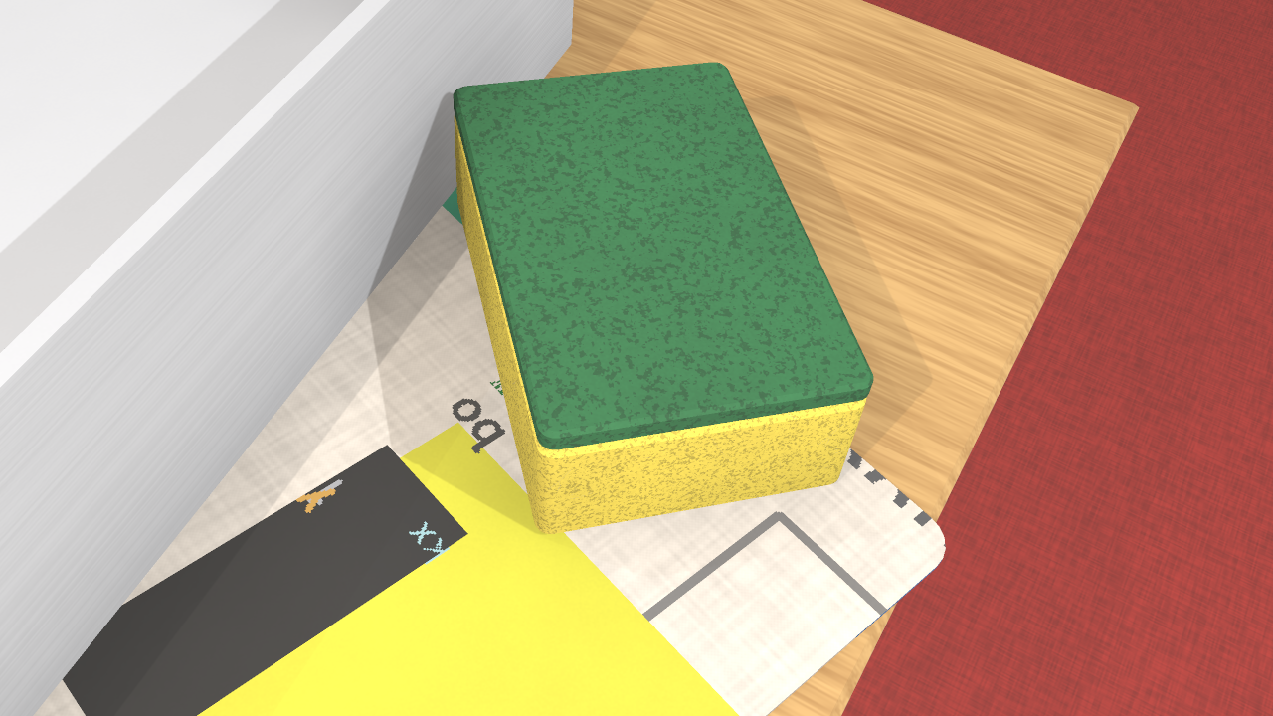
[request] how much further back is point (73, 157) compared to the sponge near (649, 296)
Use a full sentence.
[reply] Relative to the sponge near (649, 296), point (73, 157) is further back by 6.4cm.
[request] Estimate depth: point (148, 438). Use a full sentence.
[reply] Point (148, 438) appears at a camera distance of 24.5cm.
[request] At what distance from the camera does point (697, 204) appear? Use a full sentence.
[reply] From the lens, point (697, 204) is about 29.2cm away.
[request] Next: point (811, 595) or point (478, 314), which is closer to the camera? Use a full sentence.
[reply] Weighing point (811, 595) against point (478, 314) for camera distance, the nearer is point (811, 595).
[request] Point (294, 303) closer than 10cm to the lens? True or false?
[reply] False.
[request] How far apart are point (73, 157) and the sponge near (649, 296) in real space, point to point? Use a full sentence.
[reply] A string stretched from point (73, 157) to the sponge near (649, 296) would measure 17.1cm.
